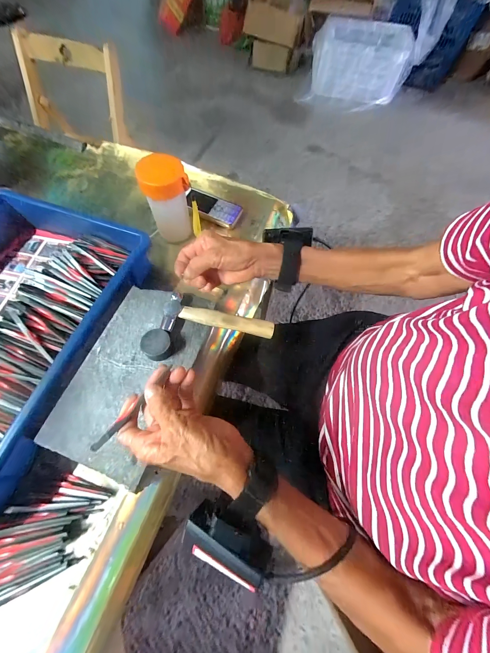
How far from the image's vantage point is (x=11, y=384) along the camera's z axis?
1.082 feet

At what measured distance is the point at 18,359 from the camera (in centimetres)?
33.8

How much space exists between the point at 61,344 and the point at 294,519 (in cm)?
35.1

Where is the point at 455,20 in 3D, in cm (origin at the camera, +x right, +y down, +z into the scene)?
(115.8, -168.7, 146.1)

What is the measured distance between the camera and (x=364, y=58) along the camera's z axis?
1506 millimetres

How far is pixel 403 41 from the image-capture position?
4.962 feet

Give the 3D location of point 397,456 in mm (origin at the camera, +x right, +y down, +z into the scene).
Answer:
(127, 108, 220)

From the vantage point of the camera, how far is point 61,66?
81.3cm

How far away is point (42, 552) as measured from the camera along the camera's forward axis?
29.0 cm

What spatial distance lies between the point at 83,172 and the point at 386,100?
1970 millimetres

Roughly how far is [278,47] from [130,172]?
6.329 ft

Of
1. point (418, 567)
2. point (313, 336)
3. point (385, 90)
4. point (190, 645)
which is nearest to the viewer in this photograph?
point (418, 567)

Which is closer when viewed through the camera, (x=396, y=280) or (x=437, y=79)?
(x=396, y=280)

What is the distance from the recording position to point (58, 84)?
855mm

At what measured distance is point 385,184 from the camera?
1.359 metres

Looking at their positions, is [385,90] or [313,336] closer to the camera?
[313,336]

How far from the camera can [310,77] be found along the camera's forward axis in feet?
5.293

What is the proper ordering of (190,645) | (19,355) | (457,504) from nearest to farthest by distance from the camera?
(457,504)
(19,355)
(190,645)

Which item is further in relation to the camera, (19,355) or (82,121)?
(82,121)

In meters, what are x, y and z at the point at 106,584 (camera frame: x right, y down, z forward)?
(-0.161, 0.299, 0.308)

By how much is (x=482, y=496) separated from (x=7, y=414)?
0.463 m

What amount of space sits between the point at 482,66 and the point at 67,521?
2.722 metres

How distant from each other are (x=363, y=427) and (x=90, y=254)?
44.9cm
